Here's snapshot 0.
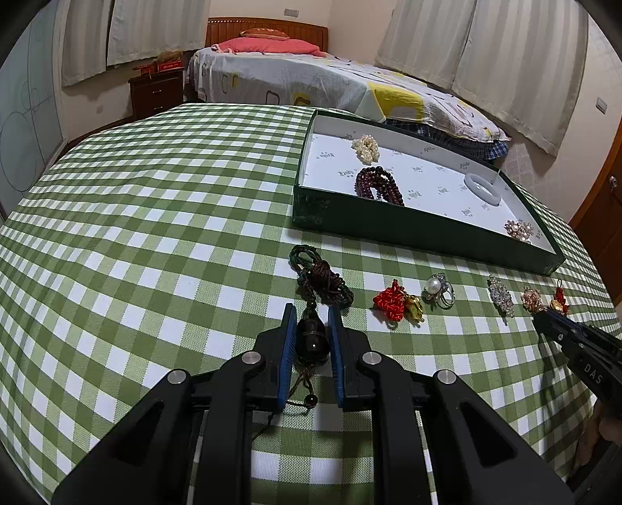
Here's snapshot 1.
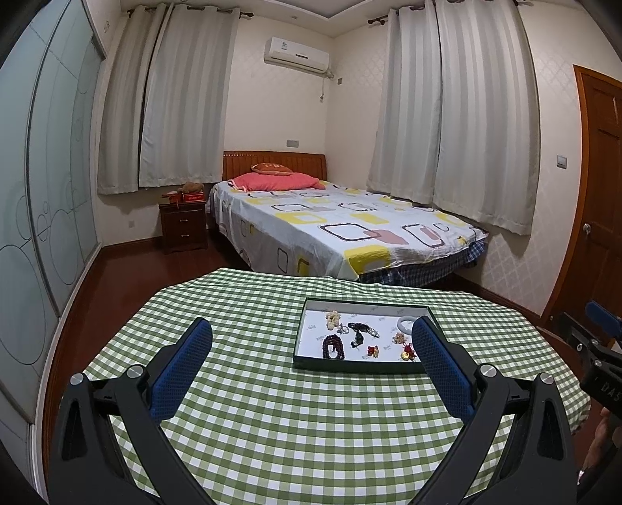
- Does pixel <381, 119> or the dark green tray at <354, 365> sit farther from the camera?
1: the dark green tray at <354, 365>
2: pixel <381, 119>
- 2: pixel <381, 119>
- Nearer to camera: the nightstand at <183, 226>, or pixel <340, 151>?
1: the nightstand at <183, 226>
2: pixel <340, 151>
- 1: the nightstand at <183, 226>
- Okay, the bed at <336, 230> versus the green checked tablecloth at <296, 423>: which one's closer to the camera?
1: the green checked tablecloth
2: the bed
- 1: the green checked tablecloth
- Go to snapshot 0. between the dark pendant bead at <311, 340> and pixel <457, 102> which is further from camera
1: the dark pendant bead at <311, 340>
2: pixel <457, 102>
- 2: pixel <457, 102>
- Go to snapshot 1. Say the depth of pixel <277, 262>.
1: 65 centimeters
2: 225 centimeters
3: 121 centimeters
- 3: 121 centimeters
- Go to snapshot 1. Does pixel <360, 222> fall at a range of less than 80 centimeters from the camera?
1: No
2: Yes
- 1: No
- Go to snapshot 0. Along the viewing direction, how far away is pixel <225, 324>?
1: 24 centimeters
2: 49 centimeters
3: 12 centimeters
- 3: 12 centimeters
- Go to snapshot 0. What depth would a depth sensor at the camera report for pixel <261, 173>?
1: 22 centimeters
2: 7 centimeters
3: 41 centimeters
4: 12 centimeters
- 1: 22 centimeters
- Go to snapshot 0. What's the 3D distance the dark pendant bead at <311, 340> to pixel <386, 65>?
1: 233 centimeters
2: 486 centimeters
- 1: 233 centimeters
